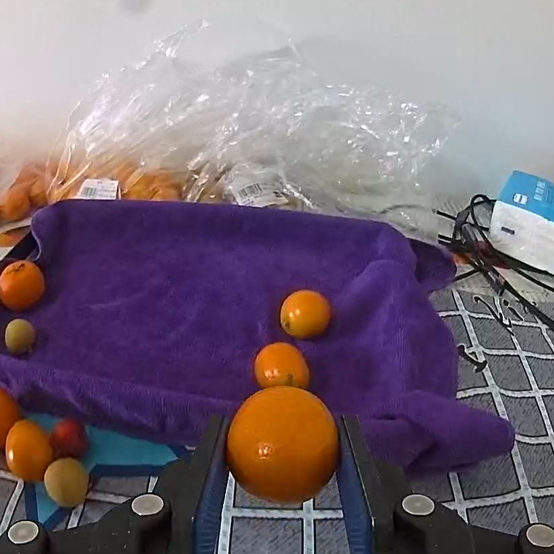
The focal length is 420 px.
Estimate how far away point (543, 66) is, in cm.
37.2
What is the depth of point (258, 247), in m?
0.359
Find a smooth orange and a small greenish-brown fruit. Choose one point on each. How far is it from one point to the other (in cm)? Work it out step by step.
Smooth orange: at (283, 435), depth ≈ 10.0 cm
Small greenish-brown fruit: at (66, 478), depth ≈ 18.7 cm
Gap across the image ≈ 12.7 cm
Depth gap = 18.7 − 10.0 = 8.7 cm
Straight-line distance = √(gap across the image² + depth gap²) = √(12.7² + 8.7²) = 15.4 cm
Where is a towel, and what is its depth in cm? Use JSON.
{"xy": [152, 319], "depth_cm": 29.4}
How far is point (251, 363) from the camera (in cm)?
26.7
